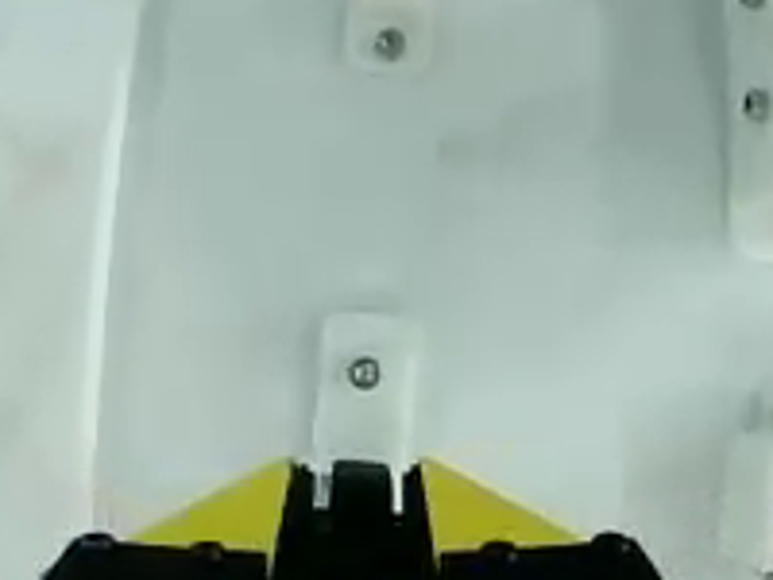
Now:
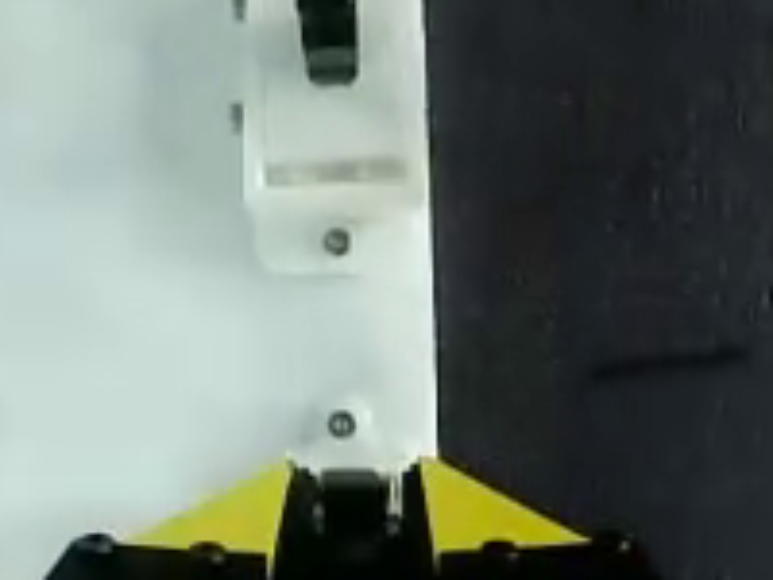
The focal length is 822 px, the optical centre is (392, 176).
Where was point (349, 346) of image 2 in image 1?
out of view
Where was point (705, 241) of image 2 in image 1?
out of view
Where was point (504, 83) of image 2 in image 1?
out of view
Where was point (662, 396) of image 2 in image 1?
out of view
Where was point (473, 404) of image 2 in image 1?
out of view
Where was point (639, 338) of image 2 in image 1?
out of view
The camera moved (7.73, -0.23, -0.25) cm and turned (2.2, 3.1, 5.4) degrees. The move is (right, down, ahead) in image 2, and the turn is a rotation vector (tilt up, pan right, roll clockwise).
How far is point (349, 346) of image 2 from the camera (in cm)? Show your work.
In image 1: out of view, so can't triangulate
Estimated depth: about 14.2 cm
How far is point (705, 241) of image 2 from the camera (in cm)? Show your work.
In image 1: out of view, so can't triangulate
Estimated depth: about 15.9 cm
